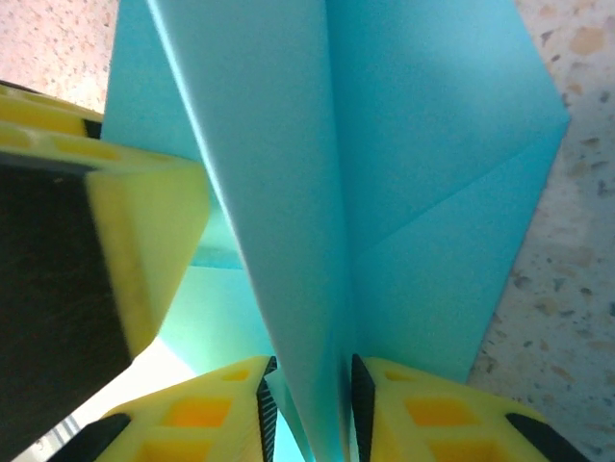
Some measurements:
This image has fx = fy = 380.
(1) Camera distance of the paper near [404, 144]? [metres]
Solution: 0.080 metres or so.
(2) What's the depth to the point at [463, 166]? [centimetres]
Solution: Somewhere near 7.4 centimetres.
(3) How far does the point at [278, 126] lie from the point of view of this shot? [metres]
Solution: The depth is 0.063 metres.
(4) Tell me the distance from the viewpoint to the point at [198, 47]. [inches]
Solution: The camera is 1.9 inches from the point at [198, 47].
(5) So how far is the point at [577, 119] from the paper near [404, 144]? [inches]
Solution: Best guess: 1.2 inches.
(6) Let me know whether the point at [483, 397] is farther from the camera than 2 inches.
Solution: yes
